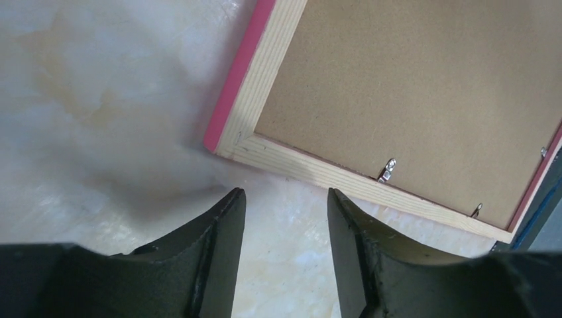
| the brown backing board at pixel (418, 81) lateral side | right |
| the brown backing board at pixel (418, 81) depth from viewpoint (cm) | 19.9 |
